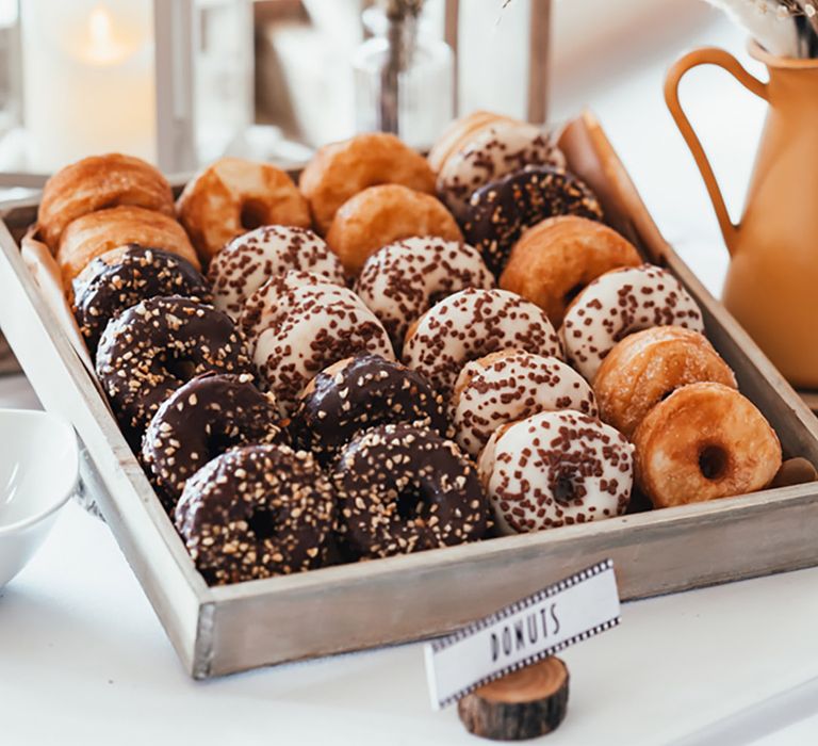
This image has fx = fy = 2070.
What's the physical length of the white glazed doughnut located at [475, 333] (cm)?
8.5 cm
Kindly provide the distance between the place card sign located at [522, 634] and the doughnut located at [257, 514]. Answer in cm.
15.5 cm
how wide the jug handle is (cm)?
5.8 cm
Figure out whether the white glazed doughnut located at [475, 333] or the wooden log slice is nearer the camera.
the wooden log slice
How wide is the doughnut located at [257, 514] from the gripper's point of view (cm)?
7.9 cm
The wooden log slice — how long is it (cm)?
5.3 cm
